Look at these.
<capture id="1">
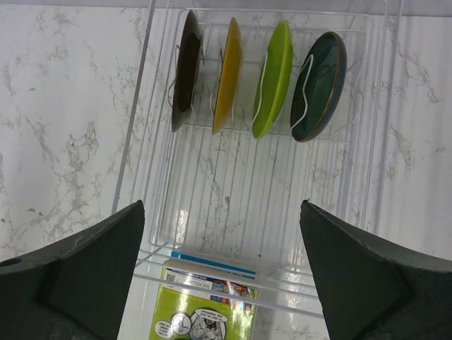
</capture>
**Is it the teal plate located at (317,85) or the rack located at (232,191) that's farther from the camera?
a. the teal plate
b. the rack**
b.

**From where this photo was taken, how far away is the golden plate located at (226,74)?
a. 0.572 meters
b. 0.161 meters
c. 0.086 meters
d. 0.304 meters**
d.

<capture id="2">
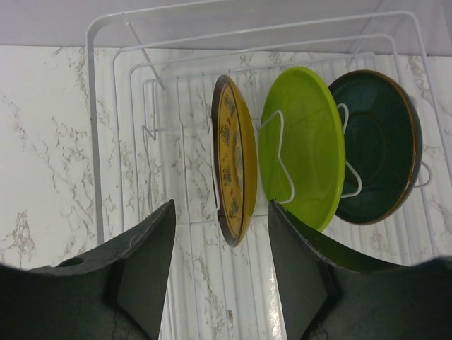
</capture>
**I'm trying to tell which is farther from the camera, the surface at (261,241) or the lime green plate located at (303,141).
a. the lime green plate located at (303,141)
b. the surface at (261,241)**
b.

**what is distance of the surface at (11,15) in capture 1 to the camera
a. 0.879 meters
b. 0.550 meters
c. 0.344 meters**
b.

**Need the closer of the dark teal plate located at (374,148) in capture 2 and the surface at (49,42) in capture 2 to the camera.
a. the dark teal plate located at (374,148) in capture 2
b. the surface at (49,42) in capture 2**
a.

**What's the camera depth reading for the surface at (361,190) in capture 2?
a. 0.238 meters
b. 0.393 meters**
a.

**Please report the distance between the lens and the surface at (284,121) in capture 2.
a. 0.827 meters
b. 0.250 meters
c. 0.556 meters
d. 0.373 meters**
b.

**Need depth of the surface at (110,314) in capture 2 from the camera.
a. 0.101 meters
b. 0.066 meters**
b.

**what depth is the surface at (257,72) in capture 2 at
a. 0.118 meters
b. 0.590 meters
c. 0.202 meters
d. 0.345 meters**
d.

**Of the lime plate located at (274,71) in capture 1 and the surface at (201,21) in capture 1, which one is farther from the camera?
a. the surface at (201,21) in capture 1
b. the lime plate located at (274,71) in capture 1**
a.

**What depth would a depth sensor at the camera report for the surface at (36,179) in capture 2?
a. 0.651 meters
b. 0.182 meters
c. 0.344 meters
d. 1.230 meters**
c.

